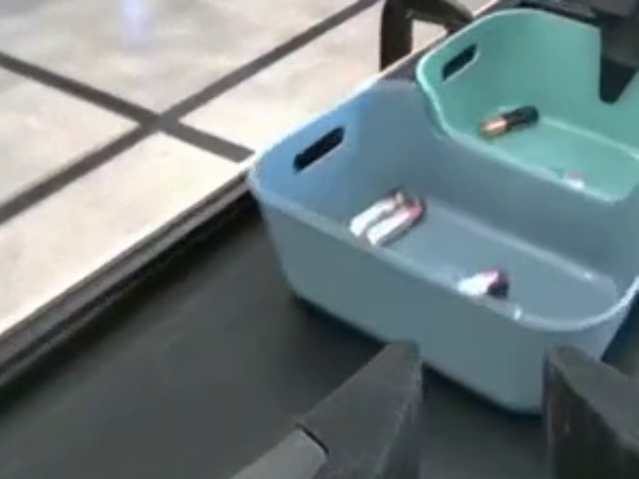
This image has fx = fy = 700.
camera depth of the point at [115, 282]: 16 in
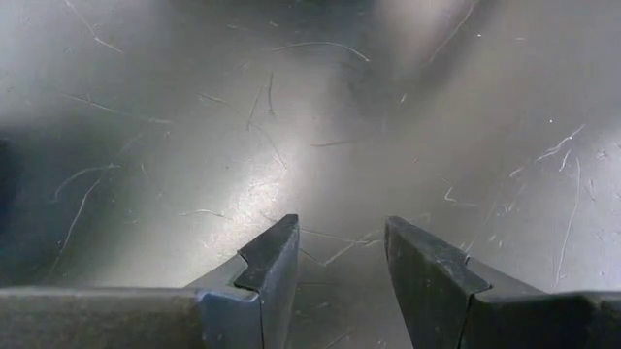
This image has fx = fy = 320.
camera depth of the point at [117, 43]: 7 in
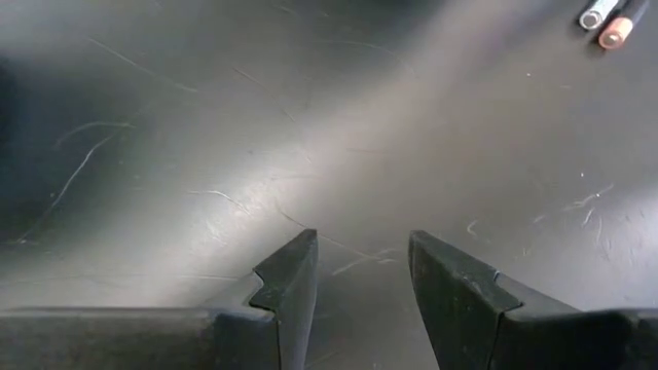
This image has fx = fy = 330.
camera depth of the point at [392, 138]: 7 in
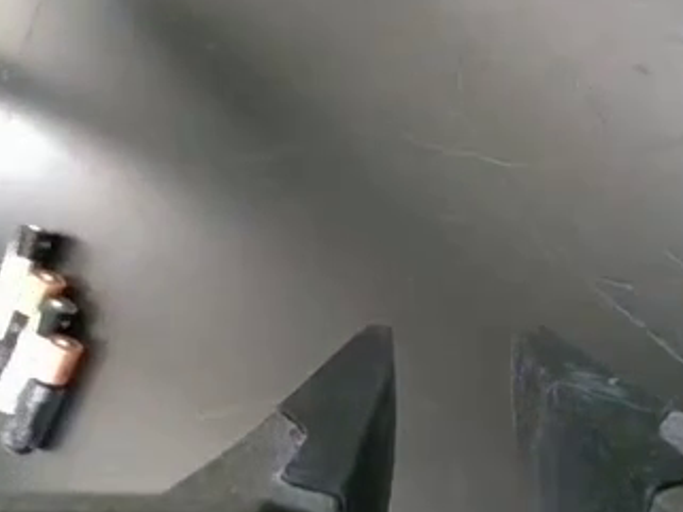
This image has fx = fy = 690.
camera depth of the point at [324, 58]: 9 in
